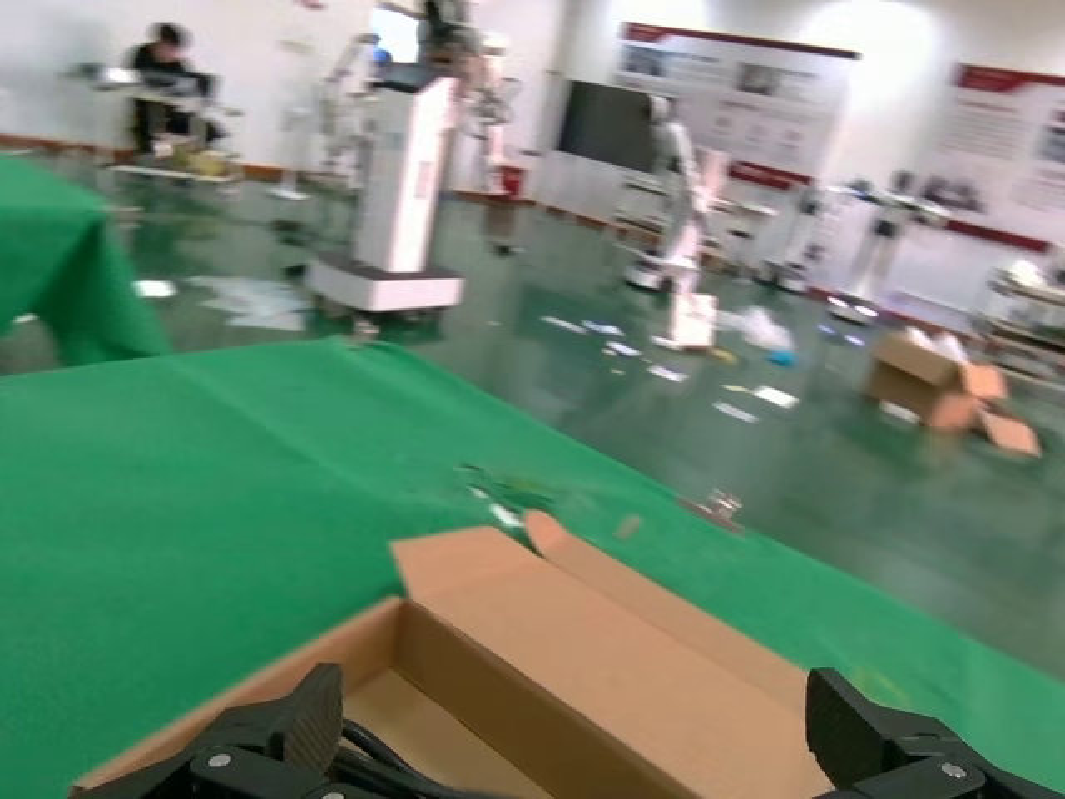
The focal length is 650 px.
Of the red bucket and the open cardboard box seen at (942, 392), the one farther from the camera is the red bucket.
